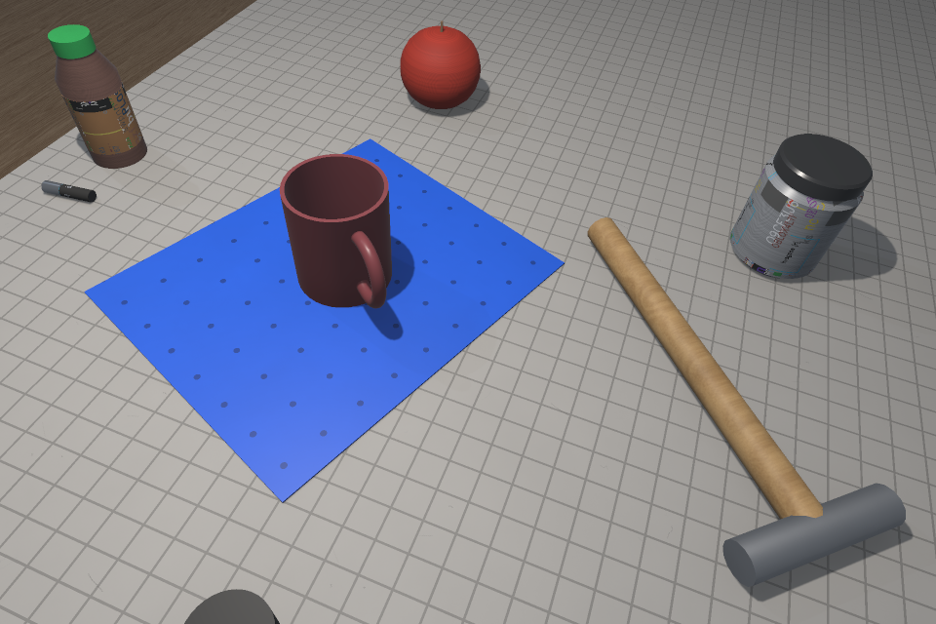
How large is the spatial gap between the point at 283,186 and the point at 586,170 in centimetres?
30.5

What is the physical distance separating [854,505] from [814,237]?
0.21m

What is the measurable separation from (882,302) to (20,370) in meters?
0.66

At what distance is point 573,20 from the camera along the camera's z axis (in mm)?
813

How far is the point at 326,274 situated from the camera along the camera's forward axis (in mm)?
450

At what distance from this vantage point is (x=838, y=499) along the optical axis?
38.0cm

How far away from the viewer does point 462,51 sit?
0.61m

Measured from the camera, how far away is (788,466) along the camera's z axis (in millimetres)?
388

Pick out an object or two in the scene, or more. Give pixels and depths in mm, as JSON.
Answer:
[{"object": "jar", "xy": [799, 205], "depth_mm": 470}, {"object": "hammer", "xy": [750, 442], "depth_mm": 400}]

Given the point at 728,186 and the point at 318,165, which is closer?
the point at 318,165

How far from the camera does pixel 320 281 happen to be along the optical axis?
0.46 metres

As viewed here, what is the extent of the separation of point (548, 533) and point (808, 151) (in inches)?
13.66

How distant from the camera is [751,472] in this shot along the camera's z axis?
0.40 metres

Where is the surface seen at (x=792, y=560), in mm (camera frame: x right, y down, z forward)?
(183, 140, 354)

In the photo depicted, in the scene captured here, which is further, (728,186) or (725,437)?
(728,186)

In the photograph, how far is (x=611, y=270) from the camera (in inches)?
20.12

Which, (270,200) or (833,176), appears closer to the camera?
(833,176)

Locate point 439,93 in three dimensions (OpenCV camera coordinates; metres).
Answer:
(-0.028, -0.216, 0.619)
